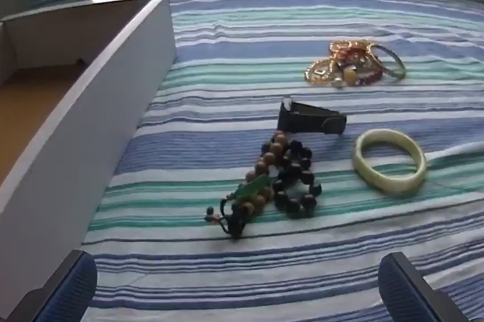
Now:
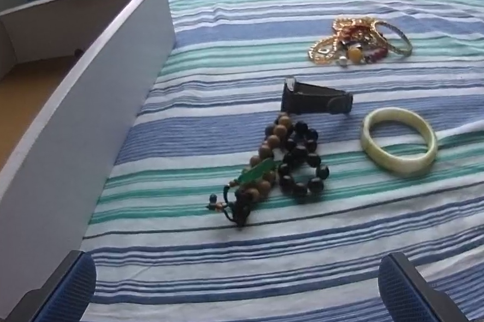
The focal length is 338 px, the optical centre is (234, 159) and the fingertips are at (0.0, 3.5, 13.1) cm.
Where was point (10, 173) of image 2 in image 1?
[18, 178]
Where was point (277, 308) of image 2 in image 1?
[269, 317]
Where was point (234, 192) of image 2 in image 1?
[231, 205]
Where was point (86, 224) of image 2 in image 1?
[85, 230]
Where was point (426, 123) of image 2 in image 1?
[417, 144]
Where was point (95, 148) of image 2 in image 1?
[96, 157]
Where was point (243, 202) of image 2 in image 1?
[239, 215]
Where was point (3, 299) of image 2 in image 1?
[4, 300]
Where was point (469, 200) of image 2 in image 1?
[456, 218]
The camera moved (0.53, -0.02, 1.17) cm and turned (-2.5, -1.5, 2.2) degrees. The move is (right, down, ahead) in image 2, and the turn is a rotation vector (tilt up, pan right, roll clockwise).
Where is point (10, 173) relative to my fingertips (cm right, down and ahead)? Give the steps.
Same point in image 1: (18, 178)
Lens distortion: too large to triangulate
Depth by eye ≈ 17.3 cm
Right of the camera ≈ -13.7 cm
Down from the camera ≈ 0.9 cm
Offset = (right, down, depth) − fingertips = (-13.7, 0.9, 17.3) − (0.0, 3.5, 13.1) = (-13.7, -2.6, 4.2) cm
If I closed now, would that point be between the fingertips? no
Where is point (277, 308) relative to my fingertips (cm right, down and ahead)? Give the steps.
Same point in image 1: (269, 317)
Lens distortion: too large to triangulate
Depth by eye ≈ 20.5 cm
Right of the camera ≈ 2.8 cm
Down from the camera ≈ 9.8 cm
Offset = (right, down, depth) − fingertips = (2.8, 9.8, 20.5) − (0.0, 3.5, 13.1) = (2.8, 6.3, 7.4) cm
If I closed now, would that point be between the fingertips? no
